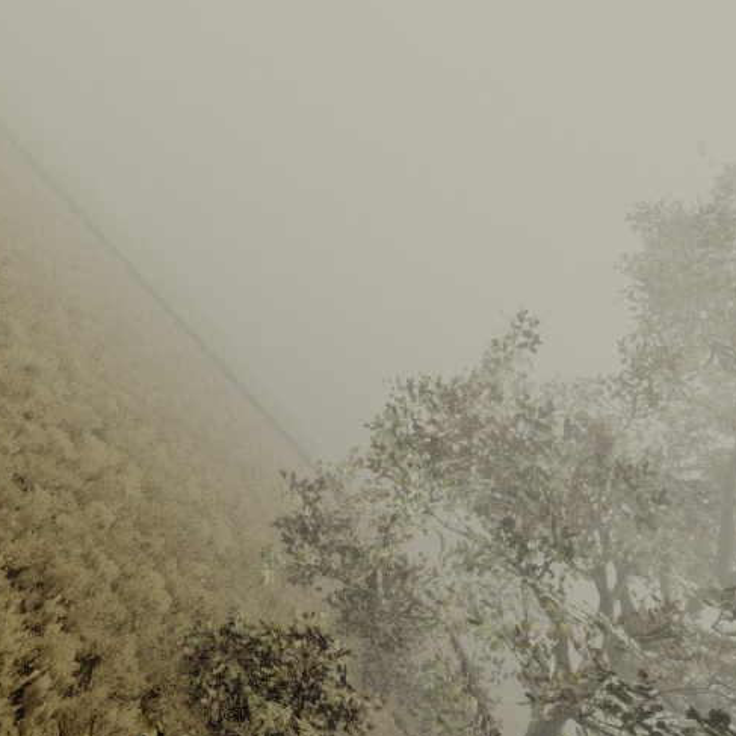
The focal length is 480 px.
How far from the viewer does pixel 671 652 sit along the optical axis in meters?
7.80

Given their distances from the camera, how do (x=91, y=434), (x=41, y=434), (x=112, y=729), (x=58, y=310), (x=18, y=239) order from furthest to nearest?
(x=18, y=239), (x=58, y=310), (x=91, y=434), (x=41, y=434), (x=112, y=729)

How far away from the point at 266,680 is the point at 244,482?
11.2 m

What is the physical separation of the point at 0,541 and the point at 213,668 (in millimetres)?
3908

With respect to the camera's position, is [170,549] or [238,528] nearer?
[170,549]

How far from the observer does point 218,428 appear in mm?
20365

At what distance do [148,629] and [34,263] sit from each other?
13.6 meters

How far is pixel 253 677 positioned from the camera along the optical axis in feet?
24.4

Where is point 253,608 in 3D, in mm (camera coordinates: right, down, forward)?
(-2959, 5997, 12393)

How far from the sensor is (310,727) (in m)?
7.41

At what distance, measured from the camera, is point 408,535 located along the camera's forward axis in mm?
8464

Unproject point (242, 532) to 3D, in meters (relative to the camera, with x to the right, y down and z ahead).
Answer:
(-3.96, 5.05, 15.06)

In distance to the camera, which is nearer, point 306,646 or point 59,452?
point 306,646

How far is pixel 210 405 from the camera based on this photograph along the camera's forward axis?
72.3ft

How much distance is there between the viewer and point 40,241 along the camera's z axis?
17.6 metres

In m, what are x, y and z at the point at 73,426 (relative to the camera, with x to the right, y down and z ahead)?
(-6.73, 1.33, 10.50)

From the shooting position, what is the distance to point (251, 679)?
24.3ft

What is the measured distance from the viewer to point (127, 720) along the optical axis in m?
6.08

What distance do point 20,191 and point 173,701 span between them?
76.5 ft

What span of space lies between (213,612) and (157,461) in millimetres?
4582

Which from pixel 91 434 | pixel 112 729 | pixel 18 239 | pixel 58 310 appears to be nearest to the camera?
pixel 112 729

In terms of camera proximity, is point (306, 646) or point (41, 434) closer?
point (306, 646)
